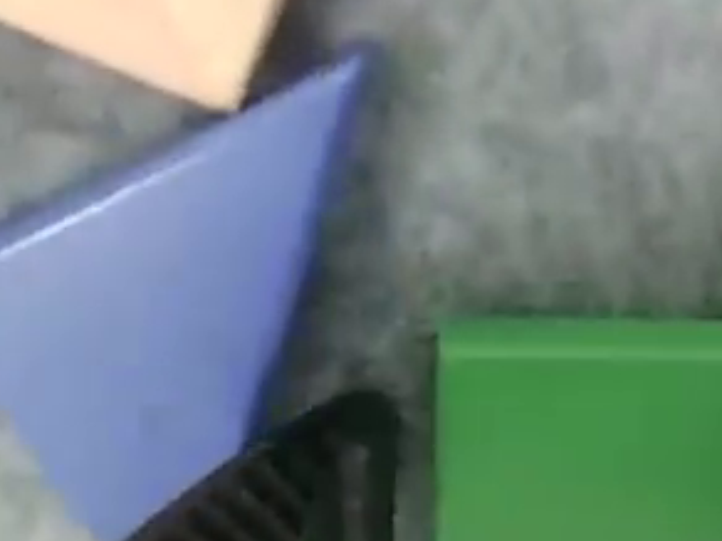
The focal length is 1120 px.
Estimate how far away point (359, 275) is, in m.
0.112
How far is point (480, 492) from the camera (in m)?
0.112
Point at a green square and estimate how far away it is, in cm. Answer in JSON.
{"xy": [621, 482], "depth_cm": 11.1}
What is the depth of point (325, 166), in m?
0.099
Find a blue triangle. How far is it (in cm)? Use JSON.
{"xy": [152, 307], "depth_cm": 10.3}
